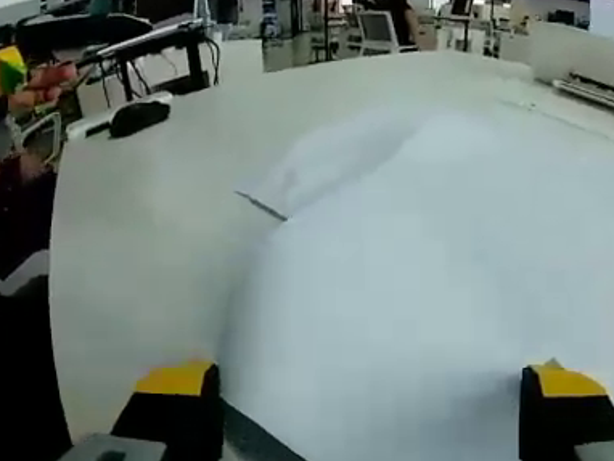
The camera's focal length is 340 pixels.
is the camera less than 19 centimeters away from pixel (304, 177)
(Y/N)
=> N.
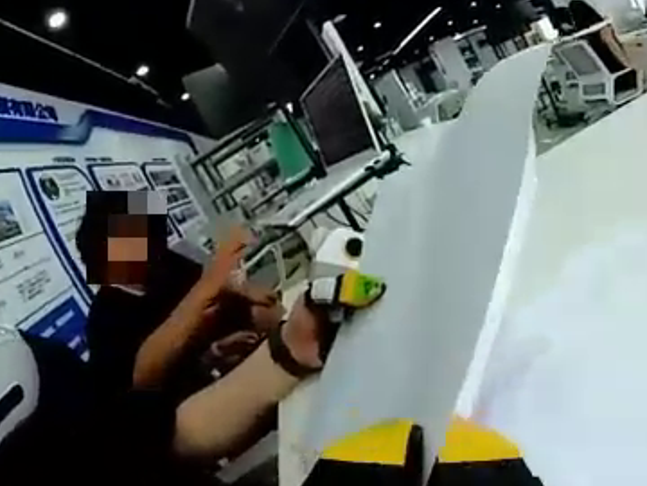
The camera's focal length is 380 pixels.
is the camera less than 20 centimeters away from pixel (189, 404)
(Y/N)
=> N.
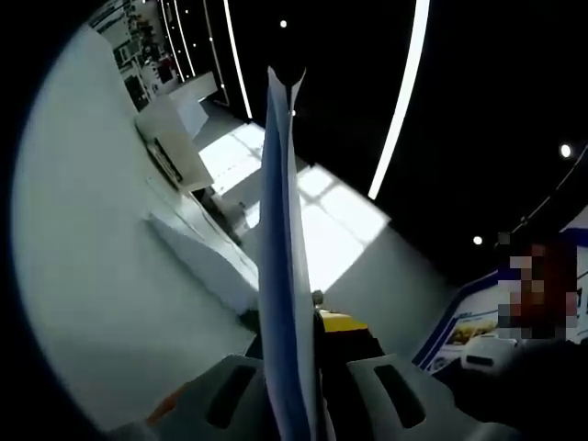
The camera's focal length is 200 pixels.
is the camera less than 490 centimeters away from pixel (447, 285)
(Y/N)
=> Y.
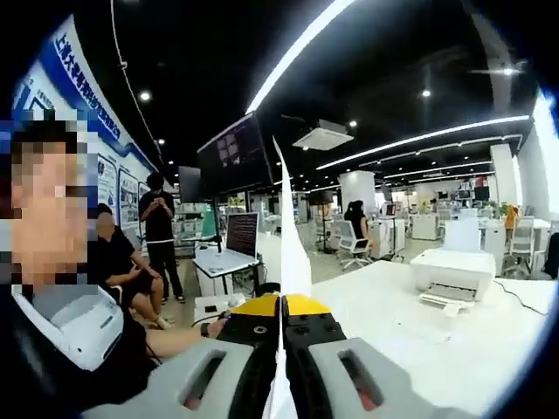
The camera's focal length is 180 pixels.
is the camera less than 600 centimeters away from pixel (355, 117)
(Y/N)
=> Y.
